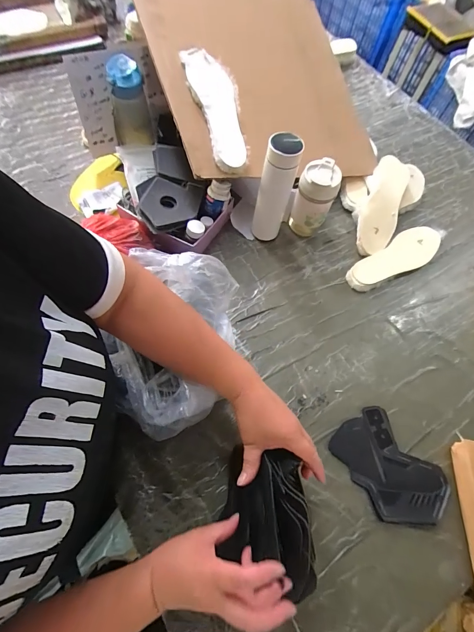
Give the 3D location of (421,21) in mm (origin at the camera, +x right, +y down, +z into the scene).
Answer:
(919, -1473, 1585)

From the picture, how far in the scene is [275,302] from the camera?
68.1 cm

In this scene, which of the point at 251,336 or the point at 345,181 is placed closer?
the point at 251,336

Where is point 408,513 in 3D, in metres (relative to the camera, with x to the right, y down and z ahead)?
(0.272, 0.314, 0.503)

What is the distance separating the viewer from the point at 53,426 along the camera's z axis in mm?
263

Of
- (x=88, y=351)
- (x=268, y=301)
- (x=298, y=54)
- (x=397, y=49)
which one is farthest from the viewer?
(x=397, y=49)

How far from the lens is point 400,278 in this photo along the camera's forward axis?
0.719m

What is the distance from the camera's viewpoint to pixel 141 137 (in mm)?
685

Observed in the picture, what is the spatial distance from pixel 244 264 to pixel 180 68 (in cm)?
39.9

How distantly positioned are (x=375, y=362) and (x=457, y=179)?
0.620 m

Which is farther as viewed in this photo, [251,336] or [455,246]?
[455,246]

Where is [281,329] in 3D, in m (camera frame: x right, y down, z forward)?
(0.092, 0.027, 0.654)

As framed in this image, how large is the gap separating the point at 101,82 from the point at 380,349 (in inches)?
30.98

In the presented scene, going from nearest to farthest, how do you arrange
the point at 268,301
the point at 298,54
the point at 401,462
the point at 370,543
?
the point at 370,543 < the point at 401,462 < the point at 268,301 < the point at 298,54

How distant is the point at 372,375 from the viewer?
61.9 centimetres

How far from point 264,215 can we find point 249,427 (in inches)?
20.30

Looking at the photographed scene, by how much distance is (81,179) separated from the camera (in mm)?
757

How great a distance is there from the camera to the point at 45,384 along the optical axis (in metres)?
0.250

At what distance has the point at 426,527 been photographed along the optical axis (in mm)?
504

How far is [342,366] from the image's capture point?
627mm

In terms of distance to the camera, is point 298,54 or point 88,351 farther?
point 298,54

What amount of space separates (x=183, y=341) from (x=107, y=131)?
2.055 ft

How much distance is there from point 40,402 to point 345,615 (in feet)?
1.677
